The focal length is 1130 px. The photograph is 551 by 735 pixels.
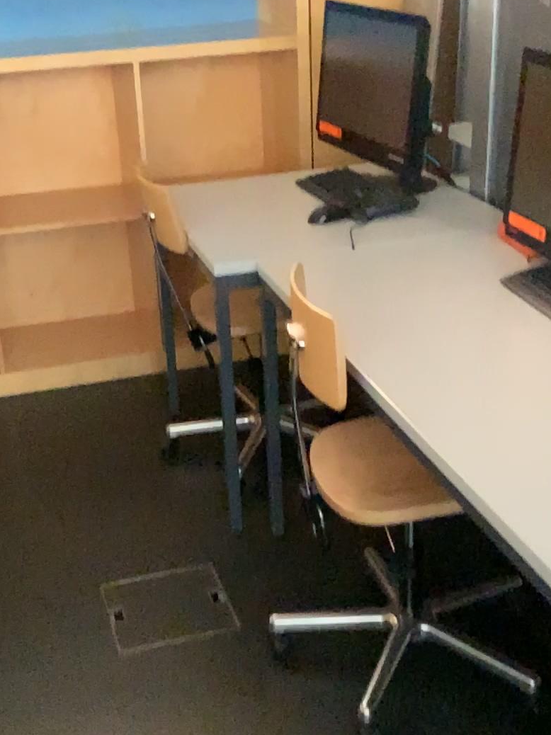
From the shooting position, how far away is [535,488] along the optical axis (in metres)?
1.61

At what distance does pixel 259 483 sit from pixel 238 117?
5.48 feet

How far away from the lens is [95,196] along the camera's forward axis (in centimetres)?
383

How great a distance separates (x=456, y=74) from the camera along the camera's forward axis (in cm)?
362

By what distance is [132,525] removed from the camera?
2981mm

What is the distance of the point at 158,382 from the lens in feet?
12.3

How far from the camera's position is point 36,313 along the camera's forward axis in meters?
4.11

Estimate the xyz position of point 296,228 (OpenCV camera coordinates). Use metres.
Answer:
(0.05, -0.35, 2.89)

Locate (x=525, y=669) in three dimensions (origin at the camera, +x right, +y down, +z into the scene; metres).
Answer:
(0.52, 0.63, 2.35)

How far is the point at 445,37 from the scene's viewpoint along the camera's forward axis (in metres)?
3.61

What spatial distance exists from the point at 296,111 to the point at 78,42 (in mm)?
774

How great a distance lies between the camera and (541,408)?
185 cm

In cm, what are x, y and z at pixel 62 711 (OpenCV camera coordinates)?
(-44, 71, 229)

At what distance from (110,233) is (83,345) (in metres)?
0.43

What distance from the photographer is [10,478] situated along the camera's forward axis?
3229 millimetres
